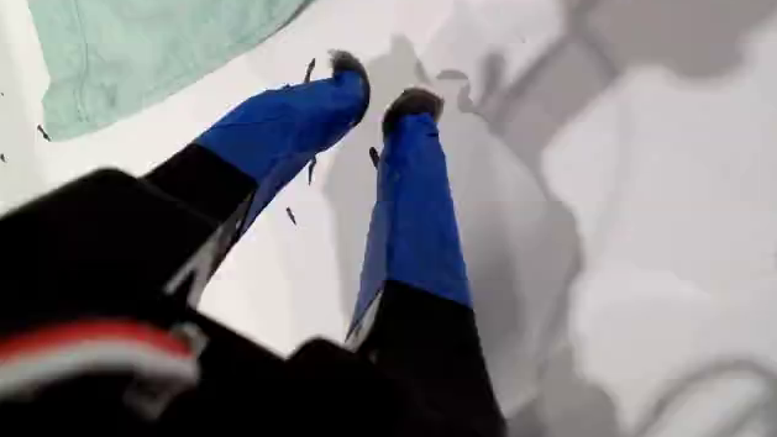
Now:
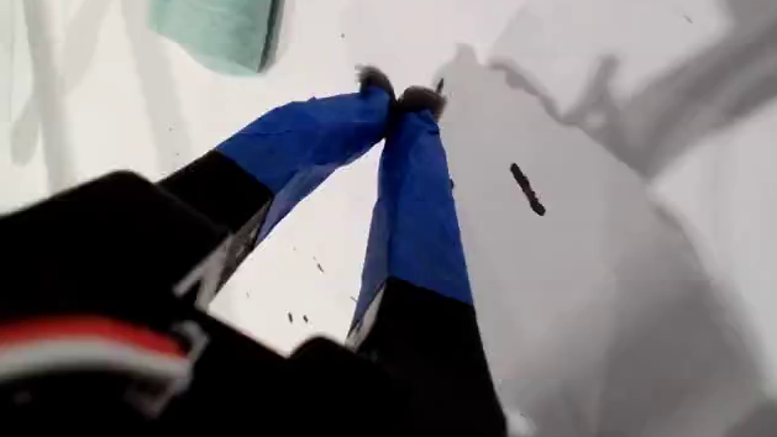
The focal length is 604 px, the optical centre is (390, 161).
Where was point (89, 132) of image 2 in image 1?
out of view
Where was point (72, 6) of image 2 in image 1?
out of view
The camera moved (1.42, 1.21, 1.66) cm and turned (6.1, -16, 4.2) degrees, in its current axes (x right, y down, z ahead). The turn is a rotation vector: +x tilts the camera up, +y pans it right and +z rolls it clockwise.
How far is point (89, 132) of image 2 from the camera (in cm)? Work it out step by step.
Match in image 1: out of view, so can't triangulate
Depth: about 37.8 cm
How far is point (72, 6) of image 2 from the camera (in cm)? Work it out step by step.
Match in image 1: out of view, so can't triangulate
Depth: about 37.6 cm
